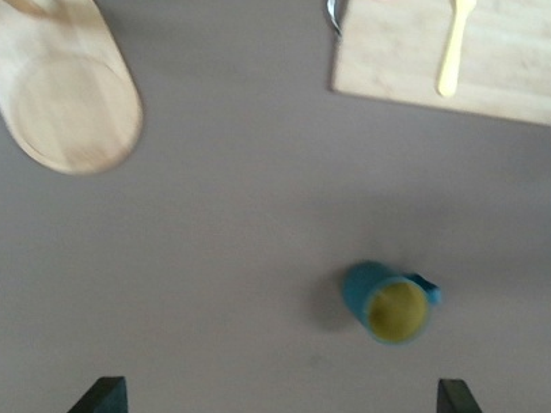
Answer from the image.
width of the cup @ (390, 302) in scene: 0.115m
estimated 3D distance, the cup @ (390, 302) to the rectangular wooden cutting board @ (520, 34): 0.389m
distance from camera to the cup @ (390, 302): 0.659m
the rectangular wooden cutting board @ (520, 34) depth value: 0.688m
